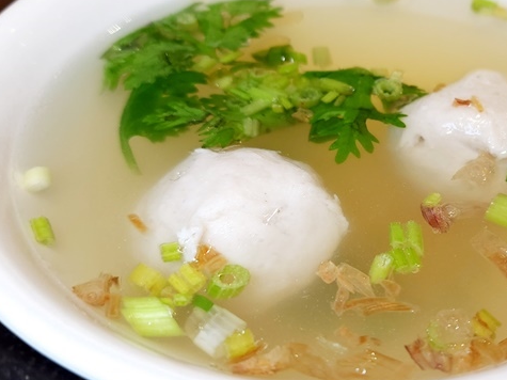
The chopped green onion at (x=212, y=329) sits 9.2 inches from the camera.
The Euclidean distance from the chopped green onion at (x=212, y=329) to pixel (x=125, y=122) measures 2.9 inches.
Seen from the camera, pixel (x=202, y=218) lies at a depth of 9.7 inches.
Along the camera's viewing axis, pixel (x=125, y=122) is 11.1 inches out.
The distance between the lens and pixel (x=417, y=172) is 10.9 inches.
